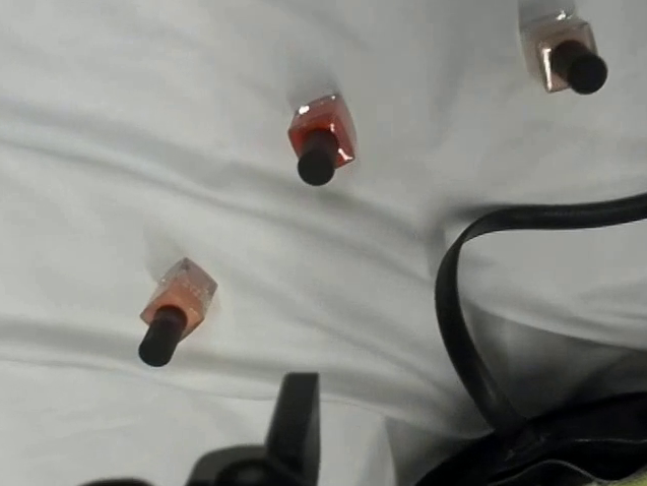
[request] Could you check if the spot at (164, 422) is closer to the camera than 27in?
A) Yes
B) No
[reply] A) Yes
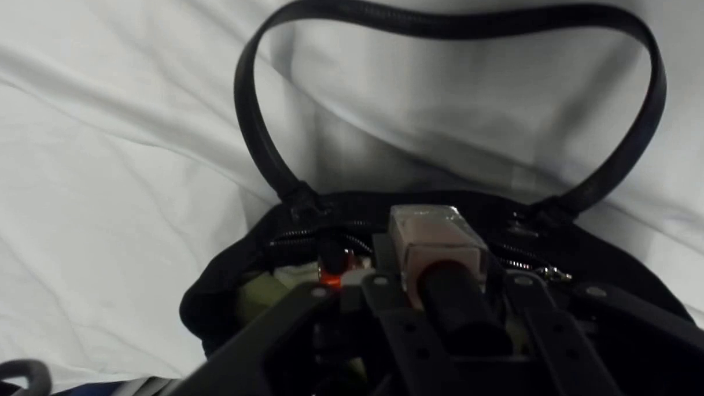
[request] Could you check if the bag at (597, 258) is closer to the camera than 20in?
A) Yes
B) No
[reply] A) Yes
